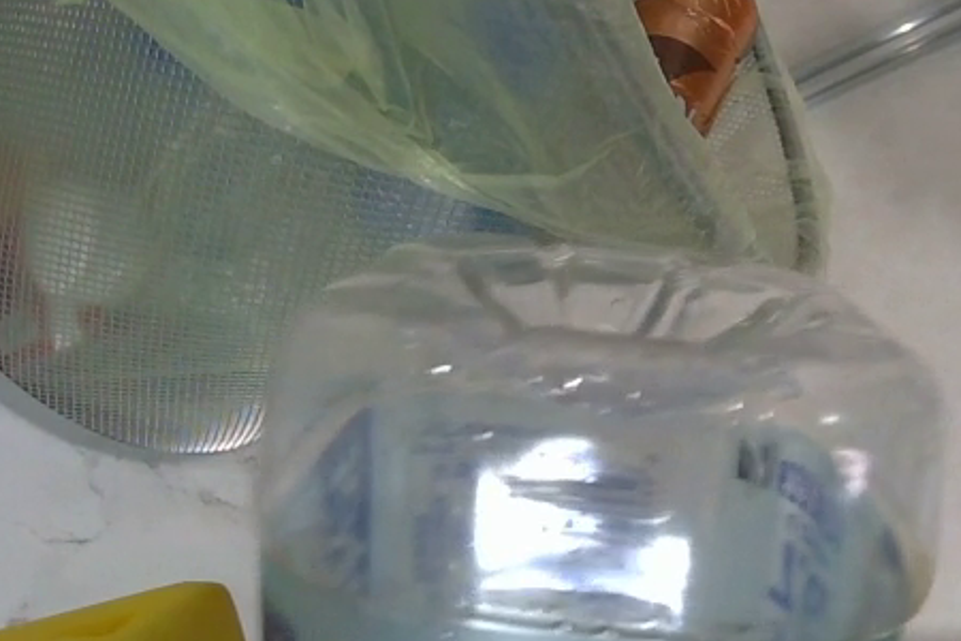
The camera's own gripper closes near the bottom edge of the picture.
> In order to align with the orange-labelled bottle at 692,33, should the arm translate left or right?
right
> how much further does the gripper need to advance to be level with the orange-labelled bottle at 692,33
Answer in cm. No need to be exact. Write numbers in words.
twenty-nine centimetres
